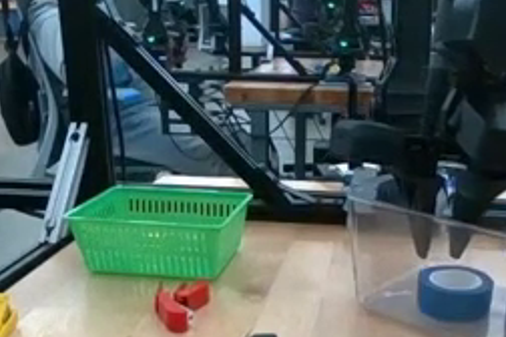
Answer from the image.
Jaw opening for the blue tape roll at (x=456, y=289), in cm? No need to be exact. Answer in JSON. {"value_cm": 6}
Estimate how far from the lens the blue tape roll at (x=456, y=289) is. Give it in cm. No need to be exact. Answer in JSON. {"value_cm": 49}
